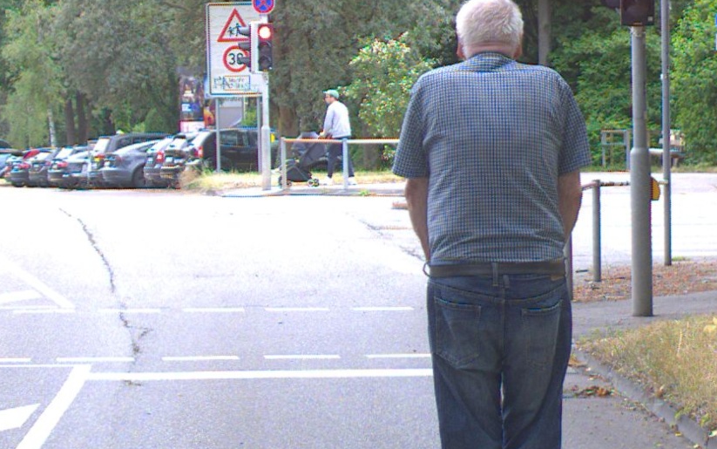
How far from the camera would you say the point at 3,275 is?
29456mm

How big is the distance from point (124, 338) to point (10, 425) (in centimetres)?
620

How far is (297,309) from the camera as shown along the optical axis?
81.7ft

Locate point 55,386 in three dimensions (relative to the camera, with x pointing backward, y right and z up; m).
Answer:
(-18.34, -1.85, -0.98)

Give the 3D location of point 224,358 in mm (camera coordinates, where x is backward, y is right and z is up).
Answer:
(-20329, -907, -903)

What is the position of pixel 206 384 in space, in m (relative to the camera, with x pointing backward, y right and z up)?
(-18.33, -0.93, -0.97)

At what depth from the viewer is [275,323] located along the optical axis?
2373 centimetres

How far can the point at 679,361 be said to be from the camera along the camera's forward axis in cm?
1670

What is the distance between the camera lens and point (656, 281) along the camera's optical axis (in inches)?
1097

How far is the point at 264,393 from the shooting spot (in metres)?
17.7

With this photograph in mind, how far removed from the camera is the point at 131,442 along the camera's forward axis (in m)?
15.0

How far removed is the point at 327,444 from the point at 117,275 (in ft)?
47.4

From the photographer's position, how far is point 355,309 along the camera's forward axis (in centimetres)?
2494

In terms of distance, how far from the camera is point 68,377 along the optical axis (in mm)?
18839
